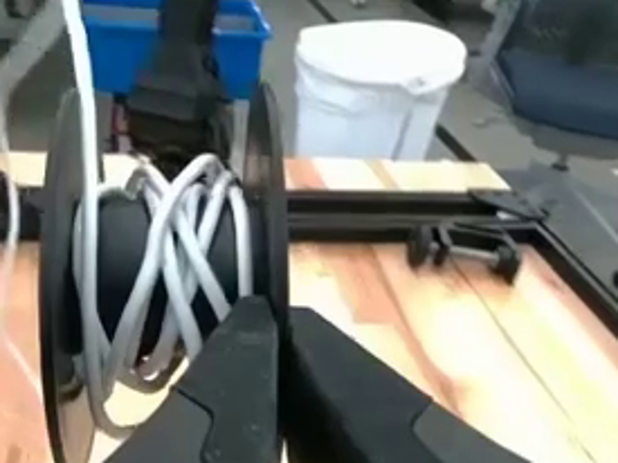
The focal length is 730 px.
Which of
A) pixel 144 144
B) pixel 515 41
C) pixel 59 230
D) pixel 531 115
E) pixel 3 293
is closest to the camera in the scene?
pixel 59 230

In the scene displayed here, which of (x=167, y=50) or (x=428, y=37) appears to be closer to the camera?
(x=167, y=50)

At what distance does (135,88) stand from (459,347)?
0.340 m

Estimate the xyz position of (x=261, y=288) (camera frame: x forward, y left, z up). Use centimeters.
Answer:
(11.6, 0.8, -0.9)

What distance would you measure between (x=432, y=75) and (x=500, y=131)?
4.216 feet

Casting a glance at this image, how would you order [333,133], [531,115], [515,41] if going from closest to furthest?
1. [333,133]
2. [531,115]
3. [515,41]

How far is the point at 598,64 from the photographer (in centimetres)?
231.0

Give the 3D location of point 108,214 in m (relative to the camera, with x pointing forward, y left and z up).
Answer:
(0.124, 0.035, 0.003)

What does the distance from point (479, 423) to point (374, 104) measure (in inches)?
50.93

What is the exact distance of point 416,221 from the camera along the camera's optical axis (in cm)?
76.0

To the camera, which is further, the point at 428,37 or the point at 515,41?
the point at 515,41

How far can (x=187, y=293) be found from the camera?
11.9 cm

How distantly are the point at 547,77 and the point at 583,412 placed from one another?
174.7 centimetres

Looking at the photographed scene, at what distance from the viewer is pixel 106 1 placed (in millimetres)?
2077

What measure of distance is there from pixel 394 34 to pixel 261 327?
6.224 feet

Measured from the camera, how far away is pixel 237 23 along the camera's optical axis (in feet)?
6.749

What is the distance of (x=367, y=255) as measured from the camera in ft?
2.324

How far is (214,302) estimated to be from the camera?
0.119 meters

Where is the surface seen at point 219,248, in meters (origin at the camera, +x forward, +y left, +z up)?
(0.123, 0.016, -0.003)

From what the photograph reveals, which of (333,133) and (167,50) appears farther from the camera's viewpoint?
(333,133)

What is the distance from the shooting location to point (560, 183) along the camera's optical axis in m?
2.370

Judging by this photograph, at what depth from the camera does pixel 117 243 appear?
0.400ft

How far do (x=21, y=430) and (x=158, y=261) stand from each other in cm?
39.5
